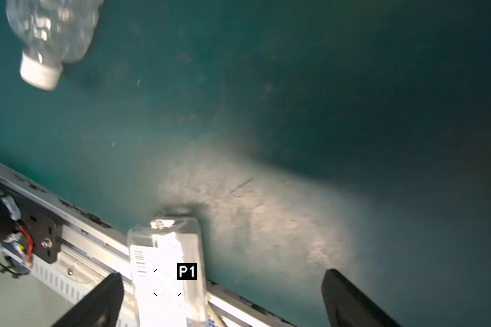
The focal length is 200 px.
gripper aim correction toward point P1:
Left: 4.3cm and down: 8.4cm.
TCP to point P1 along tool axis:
5.9cm.
